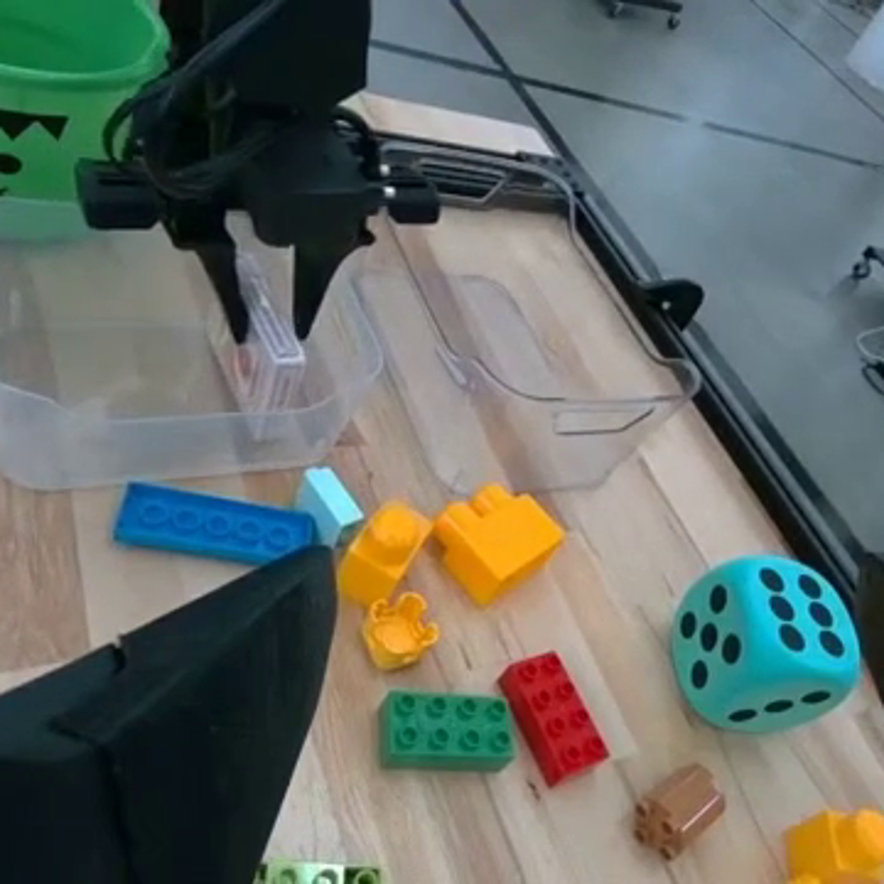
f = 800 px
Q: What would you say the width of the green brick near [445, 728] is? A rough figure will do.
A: 3 centimeters
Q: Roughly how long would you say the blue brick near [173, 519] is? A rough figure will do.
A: 10 centimeters
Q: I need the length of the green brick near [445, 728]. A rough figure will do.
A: 7 centimeters
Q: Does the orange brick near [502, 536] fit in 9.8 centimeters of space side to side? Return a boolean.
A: True
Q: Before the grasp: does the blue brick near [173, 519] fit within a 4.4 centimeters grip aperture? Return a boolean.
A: True
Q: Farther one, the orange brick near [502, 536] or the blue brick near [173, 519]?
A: The orange brick
